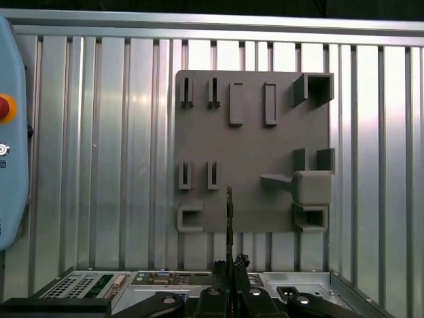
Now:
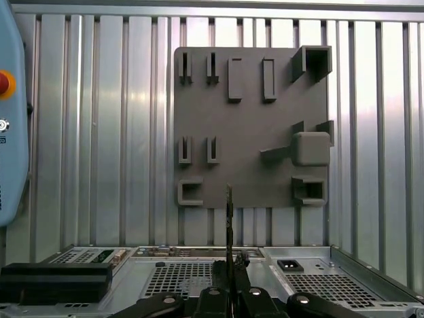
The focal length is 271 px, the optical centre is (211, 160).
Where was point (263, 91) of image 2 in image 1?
[264, 116]
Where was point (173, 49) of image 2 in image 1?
[175, 72]
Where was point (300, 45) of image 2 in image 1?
[302, 69]
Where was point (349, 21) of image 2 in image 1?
[351, 45]
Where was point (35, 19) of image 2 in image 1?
[37, 40]
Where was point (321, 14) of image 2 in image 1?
[324, 38]
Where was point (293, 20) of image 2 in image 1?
[296, 43]
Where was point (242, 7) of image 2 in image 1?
[244, 30]
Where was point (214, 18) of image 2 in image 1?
[216, 40]
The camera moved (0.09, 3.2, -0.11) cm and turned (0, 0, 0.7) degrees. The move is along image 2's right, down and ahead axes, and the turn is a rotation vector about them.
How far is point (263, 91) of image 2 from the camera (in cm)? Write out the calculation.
Match in image 1: (264, 116)
Lens distortion: small
Without the rotation = (264, 116) rotated by (0, 0, -0.7) degrees = (263, 115)
Disparity in y = 115 − 91 = 24 px
Pixels from centre = 115 − 160 = -45 px
Depth = (focal length × move down − pixels from centre × move ahead) / disparity = (271 × 3.2 − (-45) × (-0.11)) / 24 = (867.2 − 4.95) / 24 = 862.25 / 24 = 35.9 cm
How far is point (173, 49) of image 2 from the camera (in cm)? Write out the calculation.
Match in image 1: (175, 72)
Lens distortion: small
Without the rotation = (175, 72) rotated by (0, 0, -0.7) degrees = (174, 72)
Disparity in y = 72 − 49 = 23 px
Pixels from centre = 72 − 160 = -88 px
Depth = (focal length × move down − pixels from centre × move ahead) / disparity = (271 × 3.2 − (-88) × (-0.11)) / 23 = (867.2 − 9.68) / 23 = 857.52 / 23 = 37.3 cm
